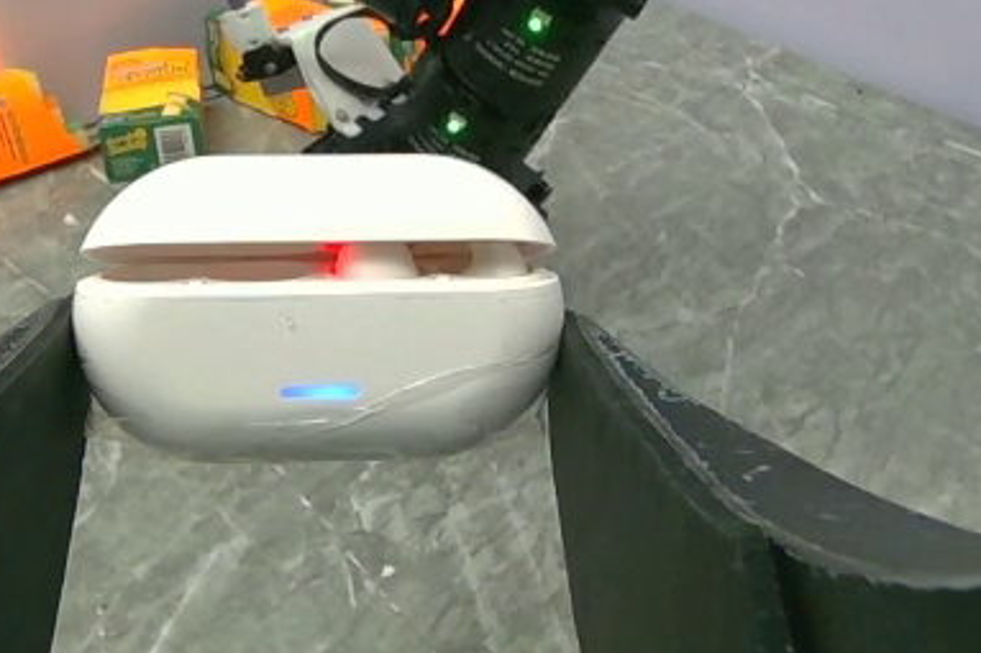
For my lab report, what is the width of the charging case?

~4.2 cm

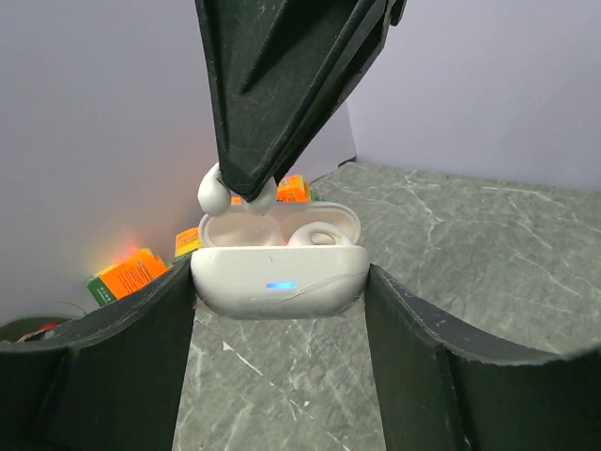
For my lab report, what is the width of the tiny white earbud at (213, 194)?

~1.1 cm

